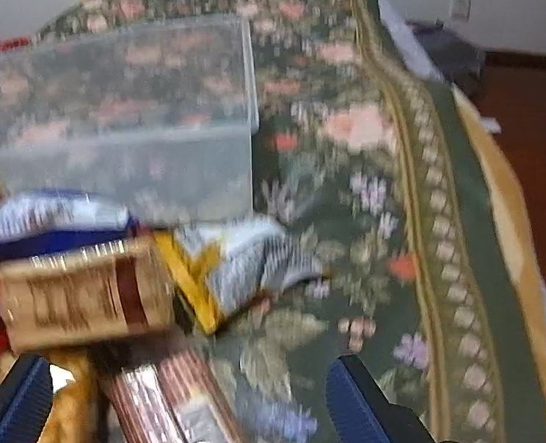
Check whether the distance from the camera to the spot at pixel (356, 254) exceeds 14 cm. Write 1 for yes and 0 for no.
1
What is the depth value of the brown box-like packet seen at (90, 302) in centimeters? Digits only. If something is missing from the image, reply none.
17.5
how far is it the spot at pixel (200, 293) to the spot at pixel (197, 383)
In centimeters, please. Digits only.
5.7
